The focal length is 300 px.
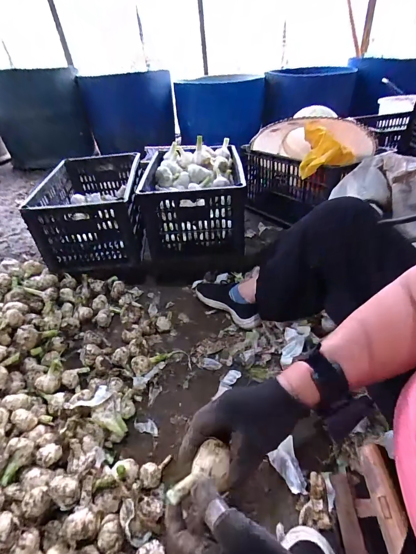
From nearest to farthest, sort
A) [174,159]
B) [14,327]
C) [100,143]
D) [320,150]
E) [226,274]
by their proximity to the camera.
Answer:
[14,327]
[320,150]
[226,274]
[174,159]
[100,143]

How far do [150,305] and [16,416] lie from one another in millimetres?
425

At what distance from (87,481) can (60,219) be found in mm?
645

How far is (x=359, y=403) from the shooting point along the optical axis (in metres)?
0.35

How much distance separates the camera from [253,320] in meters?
0.81

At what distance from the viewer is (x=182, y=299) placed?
94.6 cm

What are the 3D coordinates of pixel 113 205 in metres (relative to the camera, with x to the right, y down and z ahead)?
(-0.261, -0.197, 0.820)

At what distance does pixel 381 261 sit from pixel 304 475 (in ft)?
1.44

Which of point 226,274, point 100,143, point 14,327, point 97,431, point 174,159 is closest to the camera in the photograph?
point 97,431

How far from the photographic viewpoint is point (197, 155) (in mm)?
1004

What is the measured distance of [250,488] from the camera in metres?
0.55

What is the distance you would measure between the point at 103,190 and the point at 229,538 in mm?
1171

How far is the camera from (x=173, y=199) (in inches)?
31.83

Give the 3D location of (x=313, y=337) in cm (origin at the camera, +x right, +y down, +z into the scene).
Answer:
(25.1, 14.4, 70.6)

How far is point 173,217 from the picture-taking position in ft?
2.79

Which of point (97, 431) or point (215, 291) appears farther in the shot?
point (215, 291)

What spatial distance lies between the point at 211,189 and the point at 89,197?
23.96 inches

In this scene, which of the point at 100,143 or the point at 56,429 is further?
the point at 100,143

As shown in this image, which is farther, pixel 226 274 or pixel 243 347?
pixel 226 274

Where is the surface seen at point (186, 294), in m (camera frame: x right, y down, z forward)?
(-0.072, 0.058, 0.991)

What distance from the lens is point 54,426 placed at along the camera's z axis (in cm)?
60.8

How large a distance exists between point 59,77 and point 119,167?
1.04 meters

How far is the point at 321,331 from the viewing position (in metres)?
0.74
